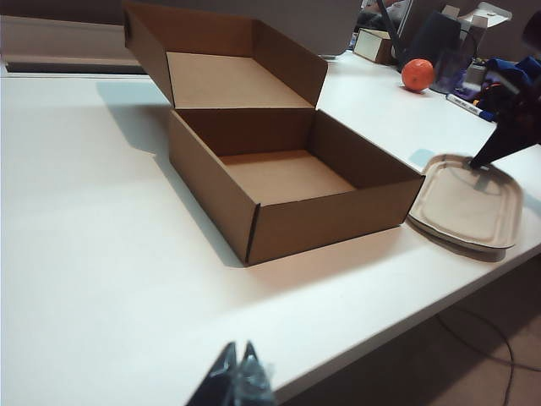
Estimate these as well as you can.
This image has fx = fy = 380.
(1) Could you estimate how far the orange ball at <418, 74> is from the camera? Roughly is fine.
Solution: ~37in
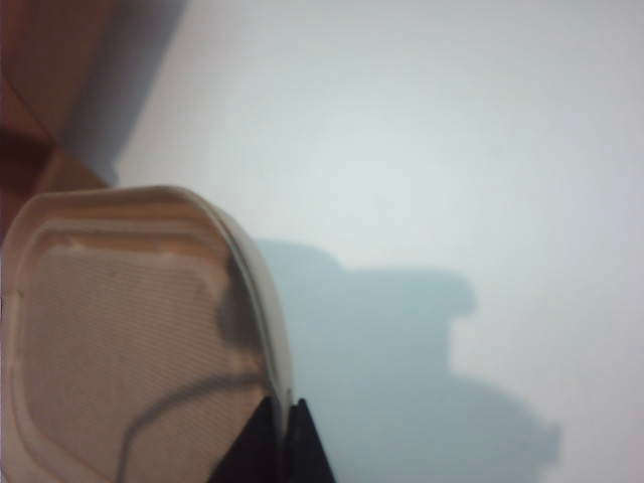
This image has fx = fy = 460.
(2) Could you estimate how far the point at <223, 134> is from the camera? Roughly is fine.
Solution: ~14in
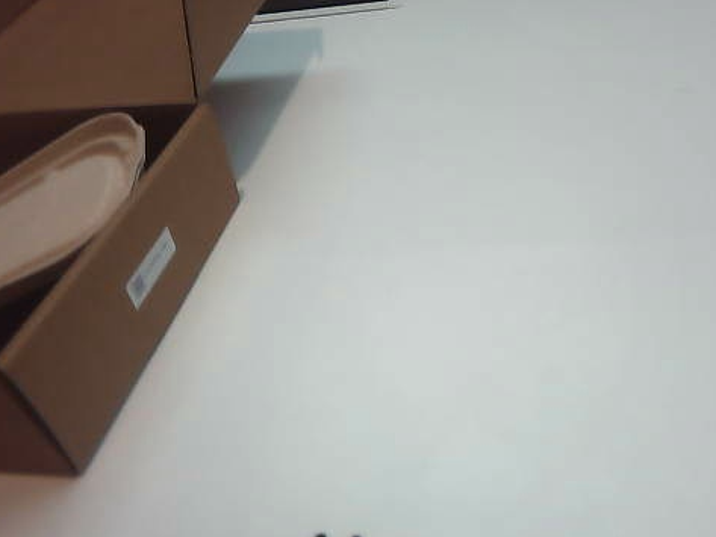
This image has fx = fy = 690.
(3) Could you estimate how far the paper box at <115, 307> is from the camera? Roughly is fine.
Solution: ~11in
